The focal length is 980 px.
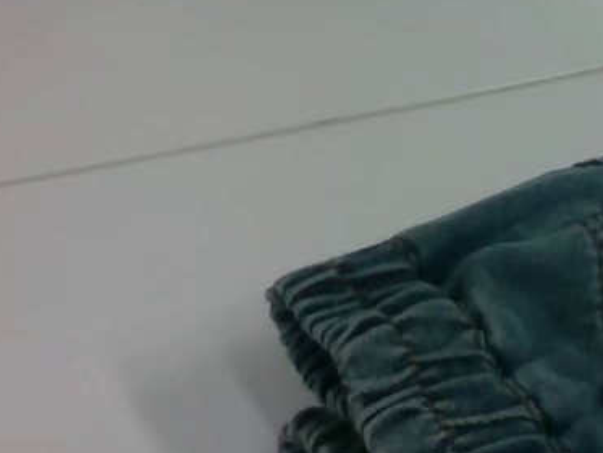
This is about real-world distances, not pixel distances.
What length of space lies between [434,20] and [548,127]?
106 mm

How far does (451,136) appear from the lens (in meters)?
0.39

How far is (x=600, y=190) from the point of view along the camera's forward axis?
300mm

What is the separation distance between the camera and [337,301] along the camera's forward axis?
0.26 m

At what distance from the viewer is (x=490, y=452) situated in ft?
0.74

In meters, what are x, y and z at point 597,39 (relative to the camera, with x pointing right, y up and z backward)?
(0.143, 0.090, -0.471)

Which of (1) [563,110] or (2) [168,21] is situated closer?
(1) [563,110]

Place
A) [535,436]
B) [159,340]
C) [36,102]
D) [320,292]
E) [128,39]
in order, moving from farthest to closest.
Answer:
[128,39] → [36,102] → [159,340] → [320,292] → [535,436]

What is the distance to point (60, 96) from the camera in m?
0.41

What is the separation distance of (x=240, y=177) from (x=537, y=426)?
167 mm

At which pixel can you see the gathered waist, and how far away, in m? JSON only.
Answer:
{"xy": [425, 436], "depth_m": 0.230}

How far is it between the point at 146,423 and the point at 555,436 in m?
0.11

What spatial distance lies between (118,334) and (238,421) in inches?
1.96

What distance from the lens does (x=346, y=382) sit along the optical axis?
0.791 feet

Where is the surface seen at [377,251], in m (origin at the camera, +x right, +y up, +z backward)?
(0.021, -0.007, -0.276)

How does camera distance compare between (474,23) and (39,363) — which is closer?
(39,363)

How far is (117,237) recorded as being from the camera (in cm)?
33.5

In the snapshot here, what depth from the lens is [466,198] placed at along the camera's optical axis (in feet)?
1.18
